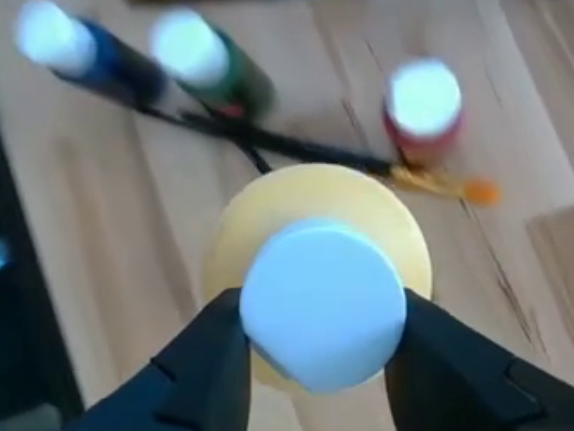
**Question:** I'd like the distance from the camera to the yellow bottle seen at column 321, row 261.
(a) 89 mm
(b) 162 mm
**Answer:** (a) 89 mm

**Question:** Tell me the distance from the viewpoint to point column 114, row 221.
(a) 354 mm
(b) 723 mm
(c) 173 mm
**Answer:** (a) 354 mm

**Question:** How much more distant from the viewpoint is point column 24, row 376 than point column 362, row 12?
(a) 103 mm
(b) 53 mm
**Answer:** (b) 53 mm

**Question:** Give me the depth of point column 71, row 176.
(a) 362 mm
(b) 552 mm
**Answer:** (a) 362 mm

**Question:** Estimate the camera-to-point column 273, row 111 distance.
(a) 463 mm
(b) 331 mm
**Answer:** (b) 331 mm

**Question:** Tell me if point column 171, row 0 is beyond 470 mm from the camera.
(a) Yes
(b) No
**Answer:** (b) No

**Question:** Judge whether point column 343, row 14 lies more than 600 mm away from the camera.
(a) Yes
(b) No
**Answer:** (b) No

